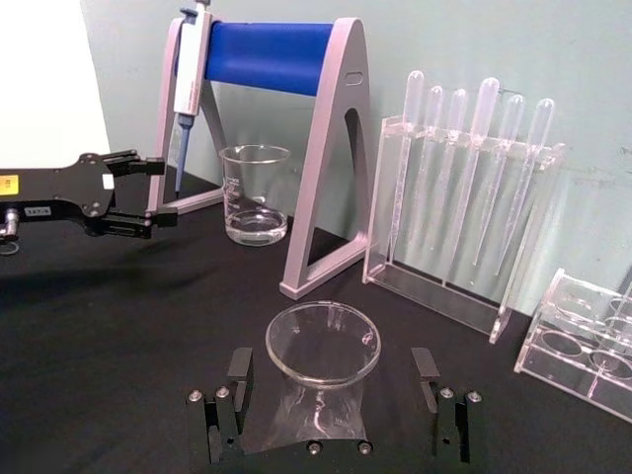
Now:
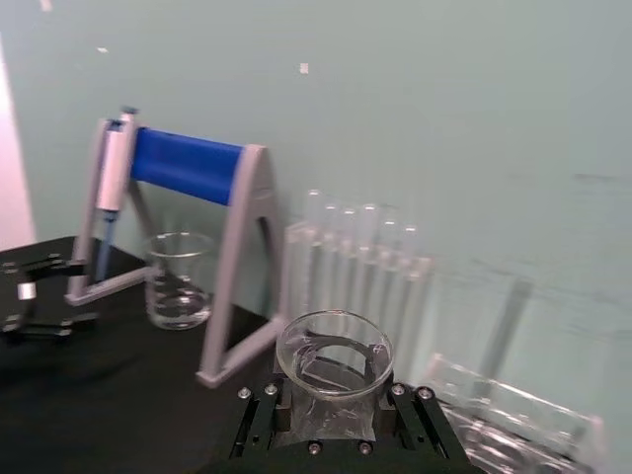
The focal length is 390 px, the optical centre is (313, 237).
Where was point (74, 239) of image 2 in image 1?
hidden
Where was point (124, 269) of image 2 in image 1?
[198, 190]
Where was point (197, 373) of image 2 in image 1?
[281, 283]
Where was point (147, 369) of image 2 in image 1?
[227, 279]
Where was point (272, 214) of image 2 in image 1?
[363, 107]
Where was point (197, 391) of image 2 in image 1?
[280, 301]
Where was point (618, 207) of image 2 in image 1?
out of view
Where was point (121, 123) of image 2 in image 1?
[196, 15]
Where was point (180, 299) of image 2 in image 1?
[257, 217]
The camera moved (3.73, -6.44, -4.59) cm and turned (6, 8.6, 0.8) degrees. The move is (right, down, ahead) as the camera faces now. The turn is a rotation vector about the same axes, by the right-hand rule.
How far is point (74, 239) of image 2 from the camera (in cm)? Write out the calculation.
In image 1: hidden, so can't triangulate
Estimated depth ~ 81.2 cm
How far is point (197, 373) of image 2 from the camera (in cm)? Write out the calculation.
In image 1: (281, 283)
Lens distortion: small
Corrected for the turn = (281, 283) rotated by (-6, -8.6, -0.8) degrees = (221, 328)
Shift in y = 328 - 373 = -45 px
Pixels from centre = 328 - 237 = 91 px
Depth = (focal length * move down - pixels from centre * move ahead) / shift = (390 * (-6.44) - 91 * (-4.59)) / (-45) = (-2511.6 - (-417.69)) / (-45) = -2093.91 / (-45) = 46.5 cm
